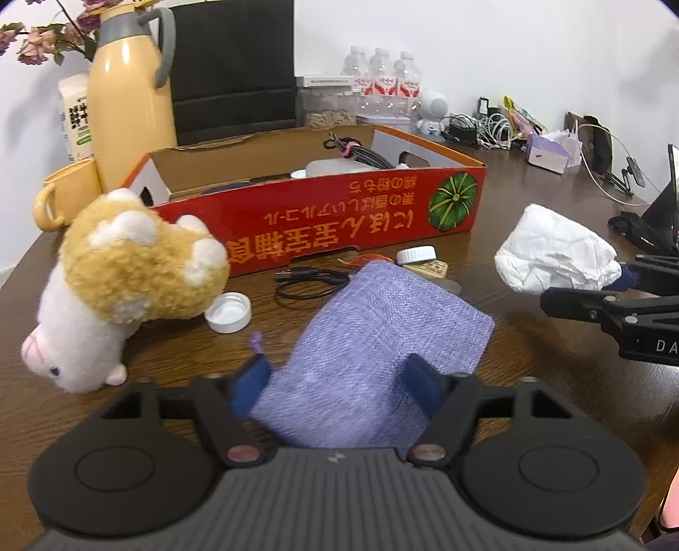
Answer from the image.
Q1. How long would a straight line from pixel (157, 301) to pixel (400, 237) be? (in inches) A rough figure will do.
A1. 8 in

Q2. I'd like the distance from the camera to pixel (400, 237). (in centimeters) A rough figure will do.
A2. 27 cm

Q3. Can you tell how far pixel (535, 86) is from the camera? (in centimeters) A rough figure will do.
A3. 76 cm

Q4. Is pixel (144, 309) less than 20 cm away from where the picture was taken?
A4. yes

